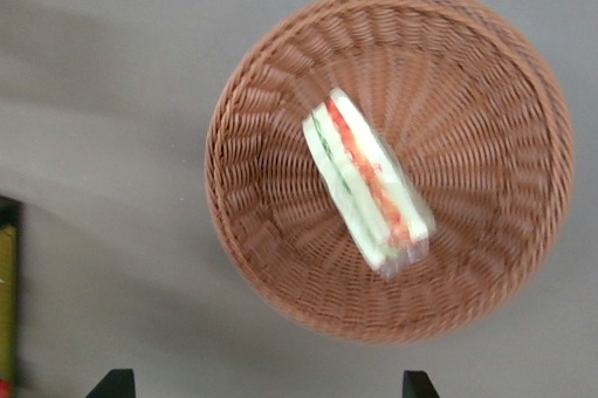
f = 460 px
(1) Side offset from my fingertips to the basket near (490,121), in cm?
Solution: About 17 centimetres to the right.
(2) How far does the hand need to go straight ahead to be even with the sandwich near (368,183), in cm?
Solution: It's 17 centimetres.
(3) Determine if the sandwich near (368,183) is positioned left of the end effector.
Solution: No.
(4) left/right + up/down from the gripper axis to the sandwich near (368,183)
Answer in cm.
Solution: It's 6 centimetres to the right and 6 centimetres up in the gripper's frame.
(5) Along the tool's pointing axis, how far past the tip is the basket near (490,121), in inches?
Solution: Approximately 9 inches.
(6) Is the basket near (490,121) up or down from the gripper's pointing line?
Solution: For pointing at the basket near (490,121), the required vertical shift in the gripper's frame is up.
